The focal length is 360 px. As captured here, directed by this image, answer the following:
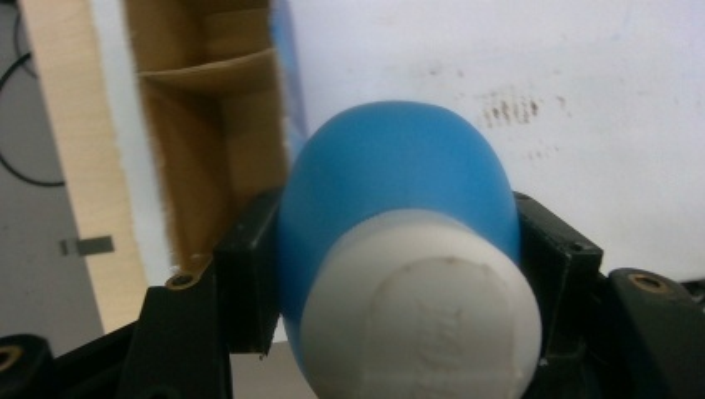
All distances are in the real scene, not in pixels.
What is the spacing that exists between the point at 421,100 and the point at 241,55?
0.682 ft

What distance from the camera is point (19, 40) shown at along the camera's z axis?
1.033m

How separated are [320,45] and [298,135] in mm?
144

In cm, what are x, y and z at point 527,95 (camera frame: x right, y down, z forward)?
(20.2, -12.1, 41.5)

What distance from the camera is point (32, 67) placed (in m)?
1.042

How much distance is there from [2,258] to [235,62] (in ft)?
4.408

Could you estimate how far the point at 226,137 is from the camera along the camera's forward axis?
1.359ft

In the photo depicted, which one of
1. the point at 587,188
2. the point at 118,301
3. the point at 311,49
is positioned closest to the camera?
the point at 311,49

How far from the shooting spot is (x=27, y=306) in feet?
3.693

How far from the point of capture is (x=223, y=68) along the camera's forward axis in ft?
0.843

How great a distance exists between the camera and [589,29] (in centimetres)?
40.8

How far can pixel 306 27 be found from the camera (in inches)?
15.80

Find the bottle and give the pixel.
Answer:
[399,192]

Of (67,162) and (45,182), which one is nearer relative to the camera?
(67,162)

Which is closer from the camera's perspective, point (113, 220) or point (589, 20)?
point (589, 20)

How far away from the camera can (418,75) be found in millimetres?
410

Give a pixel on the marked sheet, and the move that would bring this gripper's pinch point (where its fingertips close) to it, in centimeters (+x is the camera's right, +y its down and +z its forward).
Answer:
[582,100], offset (25.8, -12.3, 30.3)

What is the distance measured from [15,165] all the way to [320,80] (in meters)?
1.179

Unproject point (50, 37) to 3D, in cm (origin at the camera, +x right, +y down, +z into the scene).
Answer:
(-34.8, -18.7, 41.3)
